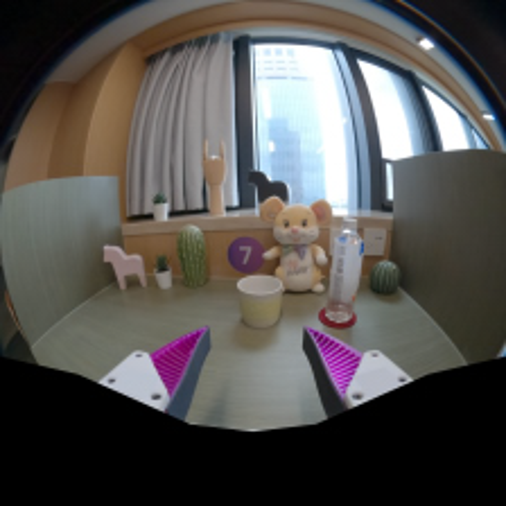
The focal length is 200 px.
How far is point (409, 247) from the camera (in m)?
0.44
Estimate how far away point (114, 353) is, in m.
0.27
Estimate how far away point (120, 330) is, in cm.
34.7
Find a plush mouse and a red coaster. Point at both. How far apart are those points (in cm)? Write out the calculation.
Plush mouse: at (297, 224), depth ~ 48.3 cm
Red coaster: at (321, 317), depth ~ 40.4 cm
Offset in the image plane ~ 21.7 cm
Depth offset = 48.3 - 40.4 = 7.9 cm
Total distance = sqrt(offset in the image plane**2 + depth offset**2) = sqrt(21.7**2 + 7.9**2) = 23.1 cm
